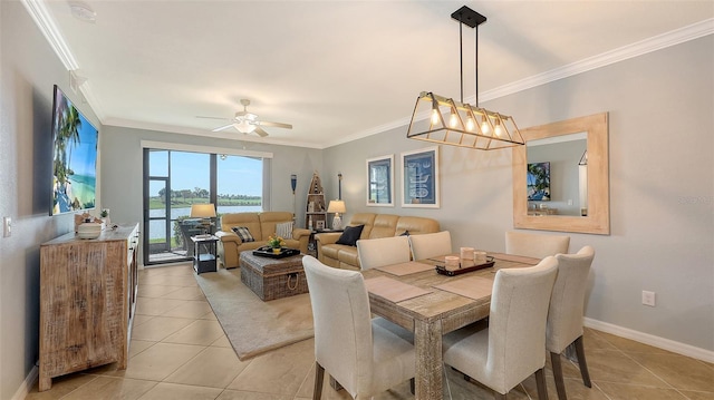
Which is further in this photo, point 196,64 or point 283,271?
point 283,271

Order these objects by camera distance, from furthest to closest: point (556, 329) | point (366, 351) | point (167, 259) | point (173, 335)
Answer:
point (167, 259) → point (173, 335) → point (556, 329) → point (366, 351)

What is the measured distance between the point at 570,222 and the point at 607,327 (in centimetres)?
99

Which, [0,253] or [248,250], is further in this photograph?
[248,250]

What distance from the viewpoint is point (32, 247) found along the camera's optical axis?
2039 mm

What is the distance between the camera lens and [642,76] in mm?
2574

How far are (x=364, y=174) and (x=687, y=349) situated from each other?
460 centimetres

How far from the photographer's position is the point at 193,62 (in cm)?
285

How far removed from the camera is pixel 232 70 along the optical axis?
3021 mm

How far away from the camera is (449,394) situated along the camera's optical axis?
6.31ft

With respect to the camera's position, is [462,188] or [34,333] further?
[462,188]

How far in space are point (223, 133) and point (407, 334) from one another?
213 inches

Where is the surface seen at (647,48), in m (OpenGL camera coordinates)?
(2.43, 1.27, -2.52)

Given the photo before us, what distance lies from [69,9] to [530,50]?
352cm

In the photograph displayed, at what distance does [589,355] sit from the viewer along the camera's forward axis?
237 centimetres

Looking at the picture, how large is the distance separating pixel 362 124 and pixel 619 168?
358 centimetres

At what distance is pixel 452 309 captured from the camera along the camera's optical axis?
4.70 feet

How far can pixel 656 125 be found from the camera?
2.49 meters

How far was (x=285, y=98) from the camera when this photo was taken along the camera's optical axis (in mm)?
3859

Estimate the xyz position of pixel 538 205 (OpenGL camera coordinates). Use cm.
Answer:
(193, -6, -321)

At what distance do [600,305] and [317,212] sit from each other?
5013 millimetres

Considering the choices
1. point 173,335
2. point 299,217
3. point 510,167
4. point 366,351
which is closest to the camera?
point 366,351

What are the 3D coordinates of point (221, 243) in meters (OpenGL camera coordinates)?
(-2.35, -0.76, -5.22)
